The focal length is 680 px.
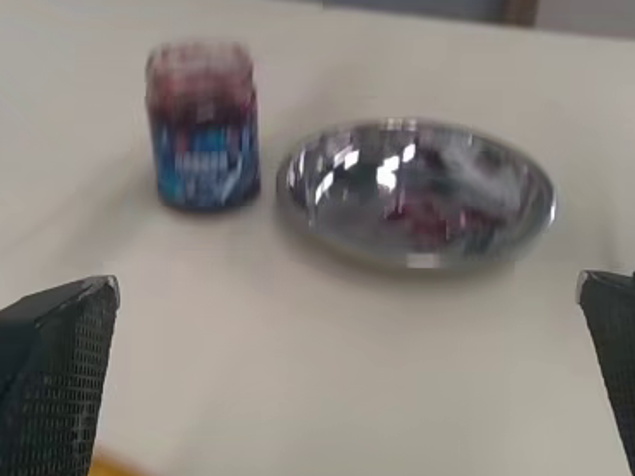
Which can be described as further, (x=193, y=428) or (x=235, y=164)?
(x=235, y=164)

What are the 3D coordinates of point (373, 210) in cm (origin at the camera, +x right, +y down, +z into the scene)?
(2.9, -1.5, 35.8)

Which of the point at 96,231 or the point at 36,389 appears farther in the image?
the point at 96,231

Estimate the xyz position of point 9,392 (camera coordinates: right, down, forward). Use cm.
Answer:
(-3.0, 1.5, 6.5)

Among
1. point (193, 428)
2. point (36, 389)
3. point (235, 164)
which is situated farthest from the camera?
point (235, 164)

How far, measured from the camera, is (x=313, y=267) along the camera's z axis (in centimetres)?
33.1

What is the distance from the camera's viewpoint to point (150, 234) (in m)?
0.352

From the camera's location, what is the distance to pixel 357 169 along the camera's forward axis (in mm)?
385

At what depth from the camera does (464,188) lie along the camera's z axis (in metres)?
0.373

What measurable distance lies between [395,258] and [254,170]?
0.102 m

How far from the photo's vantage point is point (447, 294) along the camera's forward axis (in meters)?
0.315

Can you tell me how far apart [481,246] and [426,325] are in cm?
5.7

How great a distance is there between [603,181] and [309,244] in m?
0.184

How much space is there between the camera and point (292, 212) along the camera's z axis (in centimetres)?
33.2

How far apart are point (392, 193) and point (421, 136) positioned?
1.72 inches

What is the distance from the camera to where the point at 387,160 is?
38.9 cm

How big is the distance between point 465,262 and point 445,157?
3.83 inches

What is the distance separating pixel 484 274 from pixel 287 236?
100 millimetres

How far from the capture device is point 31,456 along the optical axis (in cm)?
6.9

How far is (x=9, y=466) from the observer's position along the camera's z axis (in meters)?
0.064

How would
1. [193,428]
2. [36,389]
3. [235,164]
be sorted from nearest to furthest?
[36,389]
[193,428]
[235,164]

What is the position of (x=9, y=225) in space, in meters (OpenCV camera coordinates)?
(-0.166, -0.007, 0.359)
